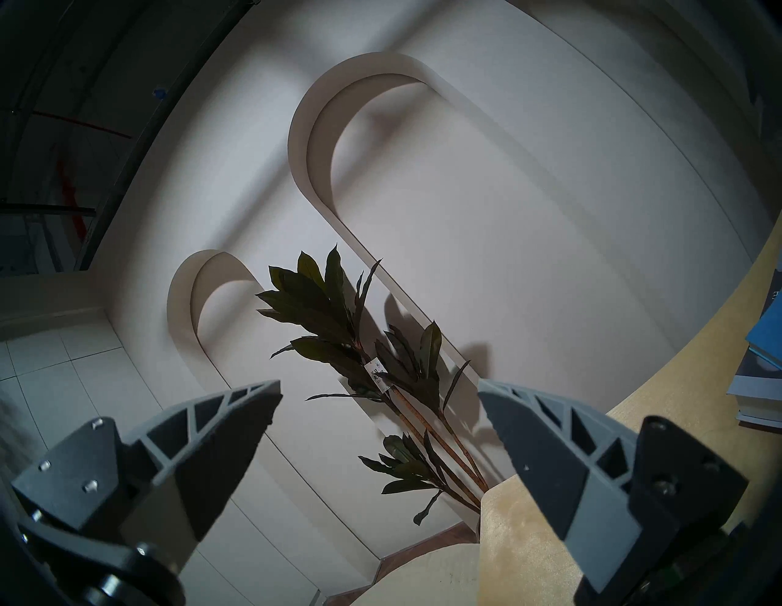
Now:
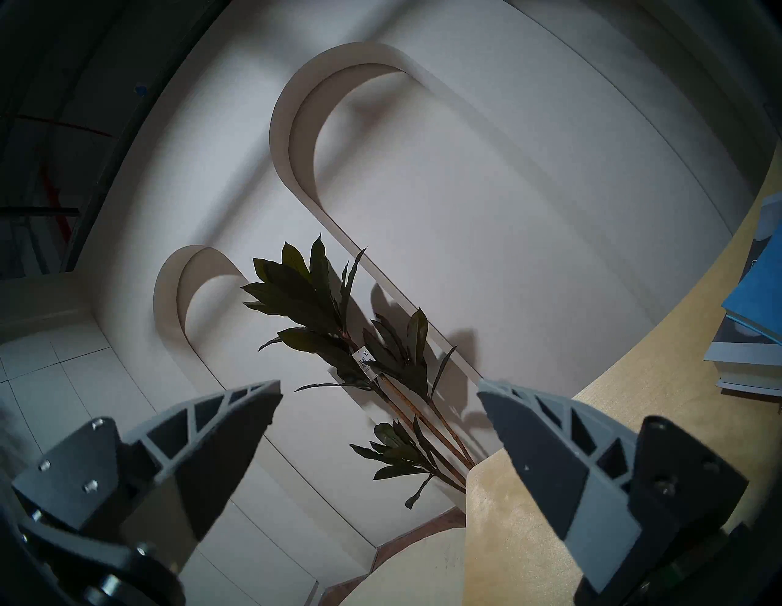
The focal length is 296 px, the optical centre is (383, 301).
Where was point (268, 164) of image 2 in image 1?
[285, 172]
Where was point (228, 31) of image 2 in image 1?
[248, 38]
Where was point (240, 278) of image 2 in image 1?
[254, 284]
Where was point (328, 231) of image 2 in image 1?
[344, 241]
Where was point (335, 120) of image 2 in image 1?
[353, 129]
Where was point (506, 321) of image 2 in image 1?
[521, 336]
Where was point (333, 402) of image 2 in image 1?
[343, 412]
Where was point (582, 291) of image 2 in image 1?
[598, 308]
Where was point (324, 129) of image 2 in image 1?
[342, 138]
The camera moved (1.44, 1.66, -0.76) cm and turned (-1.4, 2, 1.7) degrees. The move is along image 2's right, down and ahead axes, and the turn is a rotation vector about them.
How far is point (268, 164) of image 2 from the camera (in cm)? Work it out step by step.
Same point in image 1: (285, 172)
Lens distortion: small
Without the rotation = (285, 172) rotated by (1.4, -2, -1.7) degrees = (268, 165)
Parallax in y = 165 − 164 = 1 px, too small to triangulate
Estimated depth ≈ 136.8 cm
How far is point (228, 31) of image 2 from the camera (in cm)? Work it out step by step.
Same point in image 1: (248, 38)
Lens distortion: too large to triangulate
Estimated depth ≈ 133.0 cm
